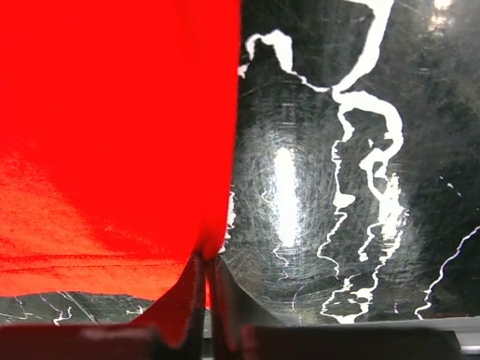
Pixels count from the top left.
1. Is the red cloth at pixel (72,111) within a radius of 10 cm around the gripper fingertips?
Yes
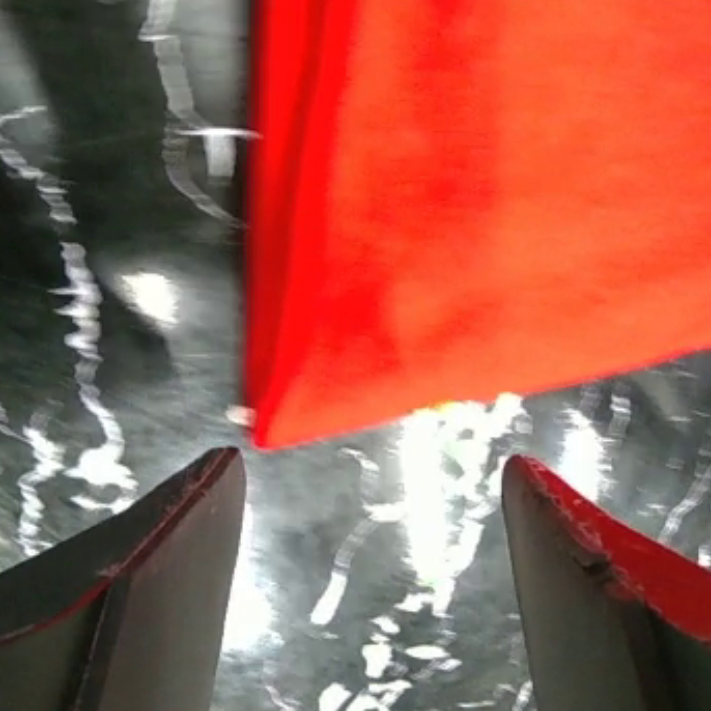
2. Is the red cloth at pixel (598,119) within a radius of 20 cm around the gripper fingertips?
Yes
